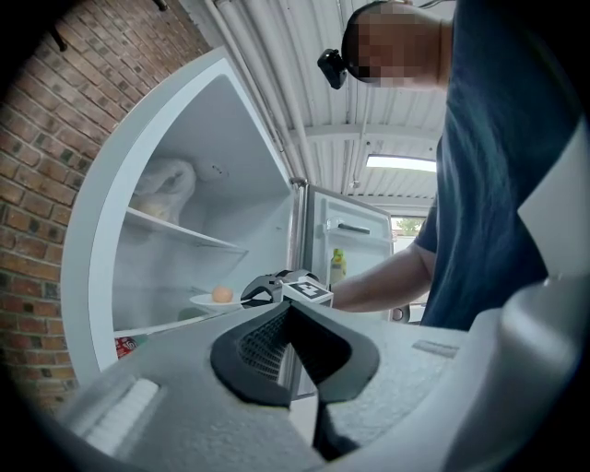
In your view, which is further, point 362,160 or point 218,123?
point 362,160

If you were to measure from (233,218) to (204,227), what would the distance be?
0.175 m

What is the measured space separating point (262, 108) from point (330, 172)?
70.01 inches

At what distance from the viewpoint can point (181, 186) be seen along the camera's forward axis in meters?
0.297

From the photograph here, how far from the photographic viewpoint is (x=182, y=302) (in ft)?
1.505

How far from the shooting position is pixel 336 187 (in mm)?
2962

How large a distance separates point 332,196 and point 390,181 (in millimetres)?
2806

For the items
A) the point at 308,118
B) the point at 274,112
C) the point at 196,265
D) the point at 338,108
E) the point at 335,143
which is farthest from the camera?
the point at 335,143

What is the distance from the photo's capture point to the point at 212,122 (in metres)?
0.217

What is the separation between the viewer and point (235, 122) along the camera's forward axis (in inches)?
8.95

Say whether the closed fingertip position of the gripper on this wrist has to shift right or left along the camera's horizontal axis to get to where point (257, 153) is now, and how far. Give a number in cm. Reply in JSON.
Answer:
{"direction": "left", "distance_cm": 10.3}

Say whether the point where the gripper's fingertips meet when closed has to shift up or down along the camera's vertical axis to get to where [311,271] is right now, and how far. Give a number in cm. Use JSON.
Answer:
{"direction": "down", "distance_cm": 6.4}

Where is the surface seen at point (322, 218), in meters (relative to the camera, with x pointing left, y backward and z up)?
(-0.097, -0.483, 0.056)

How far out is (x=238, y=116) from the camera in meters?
0.216

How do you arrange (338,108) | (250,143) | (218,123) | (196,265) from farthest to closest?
(338,108), (196,265), (250,143), (218,123)

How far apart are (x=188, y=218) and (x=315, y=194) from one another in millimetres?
540

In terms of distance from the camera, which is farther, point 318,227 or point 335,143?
point 335,143

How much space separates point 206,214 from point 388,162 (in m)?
2.101

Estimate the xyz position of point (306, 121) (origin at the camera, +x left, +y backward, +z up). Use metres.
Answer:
(-0.153, -1.499, 1.468)

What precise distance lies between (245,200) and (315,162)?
2.118 m

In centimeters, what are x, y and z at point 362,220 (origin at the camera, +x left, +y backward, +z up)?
(-29.2, -56.0, 6.0)

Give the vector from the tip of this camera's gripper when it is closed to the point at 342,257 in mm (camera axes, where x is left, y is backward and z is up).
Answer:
(-138, -300, -17)

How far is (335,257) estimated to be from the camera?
41.6cm

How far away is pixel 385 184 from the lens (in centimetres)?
258.4

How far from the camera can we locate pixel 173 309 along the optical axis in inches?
16.15

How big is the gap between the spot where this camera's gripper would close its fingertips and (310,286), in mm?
135

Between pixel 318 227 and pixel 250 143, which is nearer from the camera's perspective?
pixel 250 143
